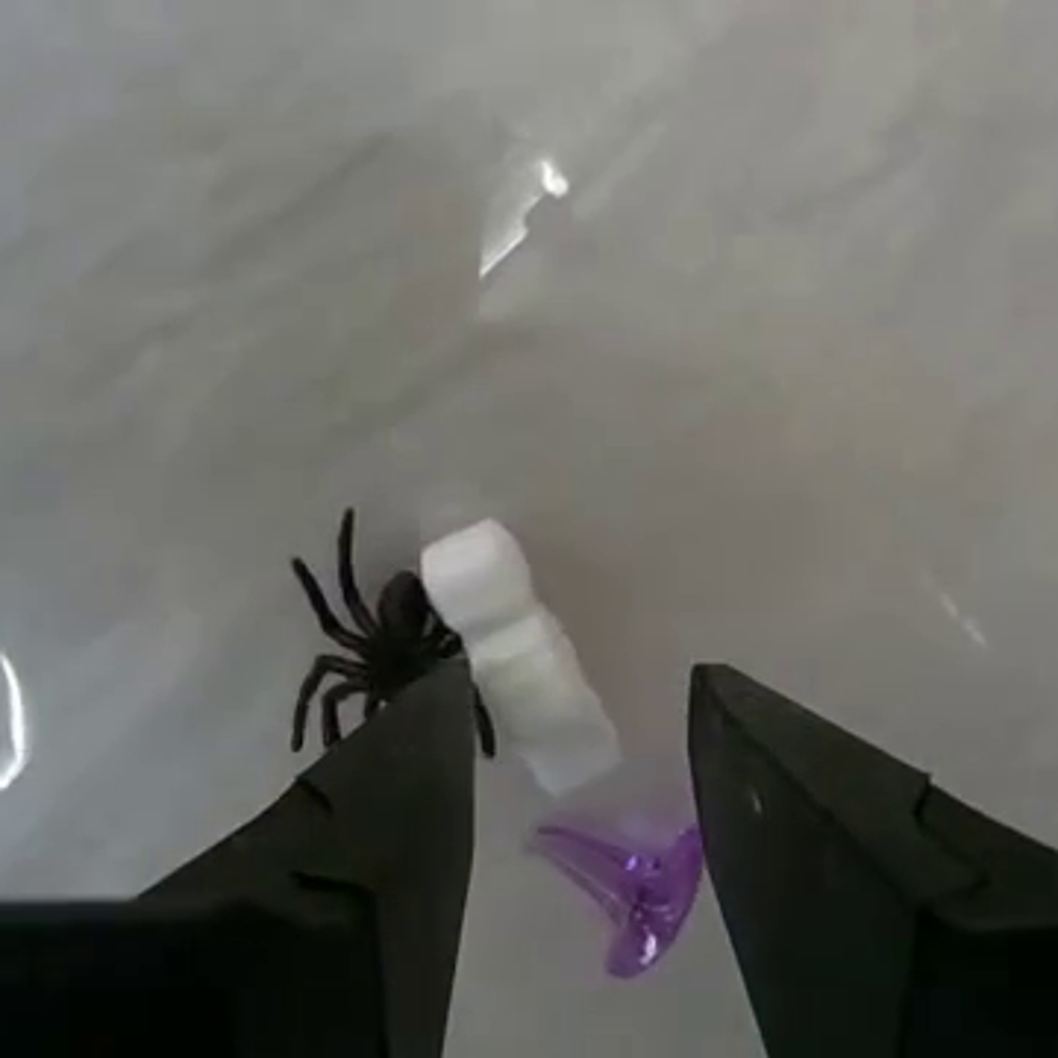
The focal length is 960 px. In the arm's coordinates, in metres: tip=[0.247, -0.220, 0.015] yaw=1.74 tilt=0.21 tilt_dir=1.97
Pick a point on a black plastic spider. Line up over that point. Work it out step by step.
Black plastic spider: at (404, 642)
Where the gripper would land: (568, 674)
Error right in the image ≈ -0.019 m
Error up in the image ≈ 0.003 m
Image right, in the arm's axes = (cos(yaw), sin(yaw)) = (cos(1.74), sin(1.74)) = (-0.168, 0.986)
Image up, in the arm's axes = (-sin(yaw), cos(yaw)) = (-0.986, -0.168)
Move = error right × image right + error up × image up = -0.019 × (-0.168, 0.986) + 0.003 × (-0.986, -0.168) = (0.000, -0.019) m
Target = tip + move = (0.247, -0.220) + (0.000, -0.019) = (0.247, -0.239) m
Distance to move = √(0.000² + (-0.019)²) = 0.019 m
Already lined up (within 0.02 m)? 0.019 < 0.02, so yes
